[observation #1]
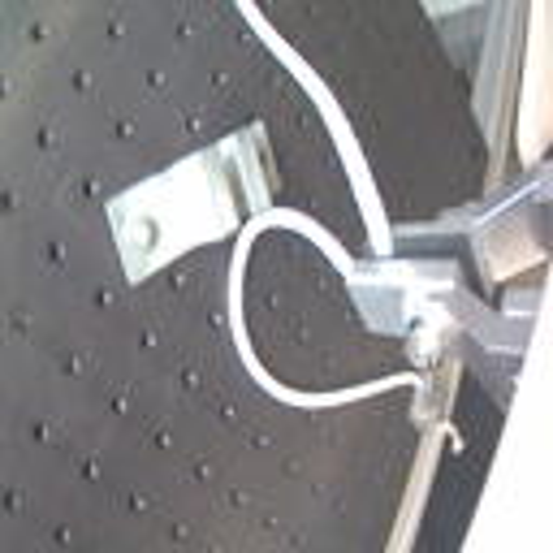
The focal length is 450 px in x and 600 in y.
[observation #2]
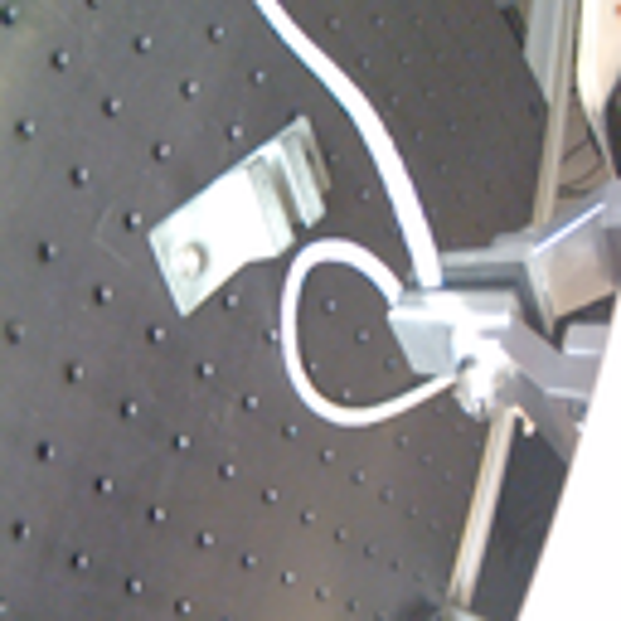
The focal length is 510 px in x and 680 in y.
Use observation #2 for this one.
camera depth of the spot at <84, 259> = 0.176 m
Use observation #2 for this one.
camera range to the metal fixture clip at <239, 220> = 0.203 m
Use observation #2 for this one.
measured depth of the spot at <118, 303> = 0.184 m
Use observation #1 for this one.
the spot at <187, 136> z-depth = 0.203 m
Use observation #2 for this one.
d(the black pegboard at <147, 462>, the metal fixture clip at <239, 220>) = 0.082 m
